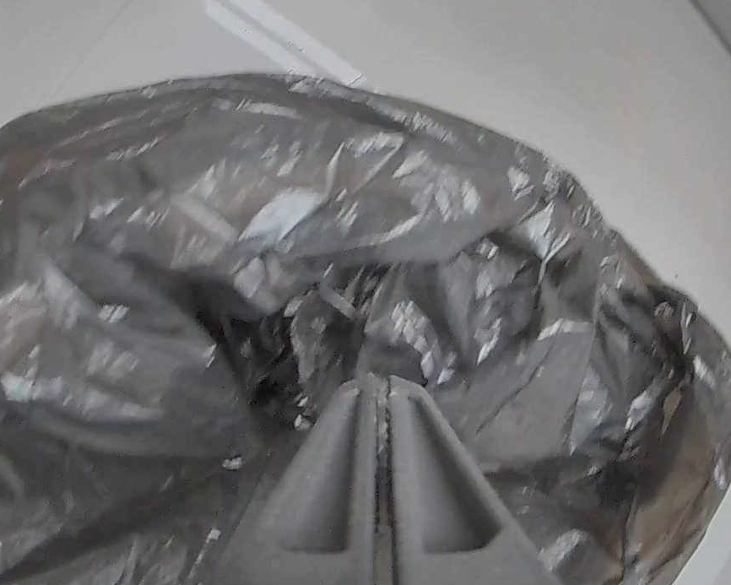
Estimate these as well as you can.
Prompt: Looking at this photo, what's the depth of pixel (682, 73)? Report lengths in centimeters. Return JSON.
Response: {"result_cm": 45.8}

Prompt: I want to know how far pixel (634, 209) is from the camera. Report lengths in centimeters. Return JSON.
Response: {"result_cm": 45.4}

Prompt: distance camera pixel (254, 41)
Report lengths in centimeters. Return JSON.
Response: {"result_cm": 30.3}

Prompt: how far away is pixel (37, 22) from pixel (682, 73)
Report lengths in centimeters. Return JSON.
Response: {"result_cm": 73.4}

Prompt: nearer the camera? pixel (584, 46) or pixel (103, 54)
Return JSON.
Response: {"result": "pixel (103, 54)"}

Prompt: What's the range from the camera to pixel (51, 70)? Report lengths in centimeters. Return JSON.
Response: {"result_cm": 26.0}

